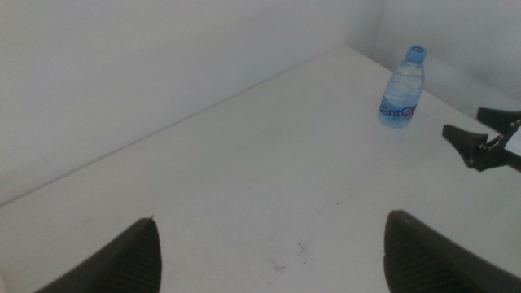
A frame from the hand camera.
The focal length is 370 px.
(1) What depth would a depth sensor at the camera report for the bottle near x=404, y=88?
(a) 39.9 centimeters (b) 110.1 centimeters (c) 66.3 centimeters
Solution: (c)
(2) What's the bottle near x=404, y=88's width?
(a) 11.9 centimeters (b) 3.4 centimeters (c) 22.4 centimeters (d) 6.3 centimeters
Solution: (d)
